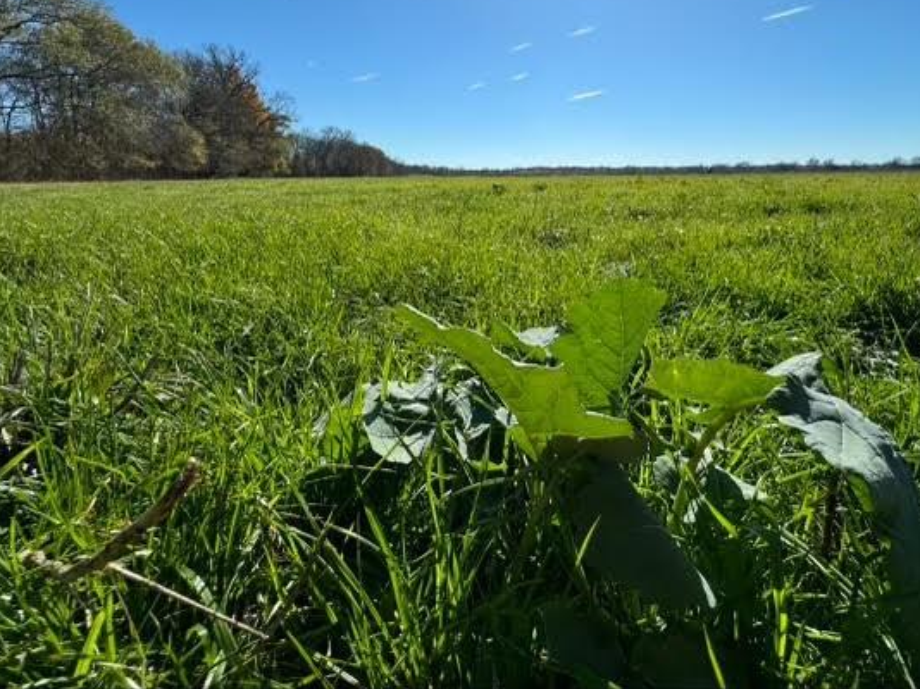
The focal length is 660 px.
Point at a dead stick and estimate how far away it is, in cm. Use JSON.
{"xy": [183, 600], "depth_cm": 26.0}
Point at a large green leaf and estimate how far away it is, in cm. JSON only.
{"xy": [905, 531], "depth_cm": 26.1}
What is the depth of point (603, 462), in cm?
30.8
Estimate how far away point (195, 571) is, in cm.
32.2
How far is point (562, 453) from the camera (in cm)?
31.5
